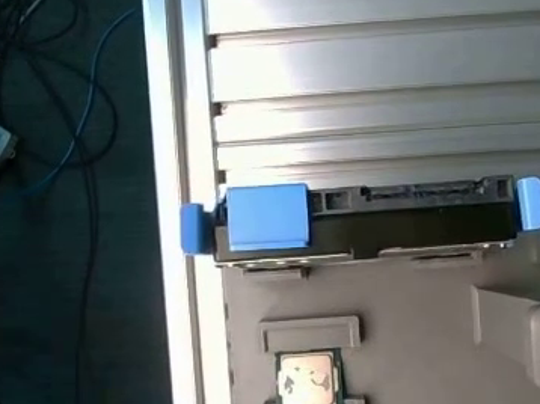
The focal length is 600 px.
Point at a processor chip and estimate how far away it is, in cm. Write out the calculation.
Position in the image: (308, 377)
Opposite edges: (278, 384), (339, 380)
Size in the image = √((339 - 278)² + (384 - 380)²) = 61 px
Physical size ≈ 3.4 cm
Distance = focal length × physical size / size in the image = 600 × 3.4 / 61 = 33.4 cm
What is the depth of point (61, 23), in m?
1.172
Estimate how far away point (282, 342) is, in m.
0.339
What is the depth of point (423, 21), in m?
0.345
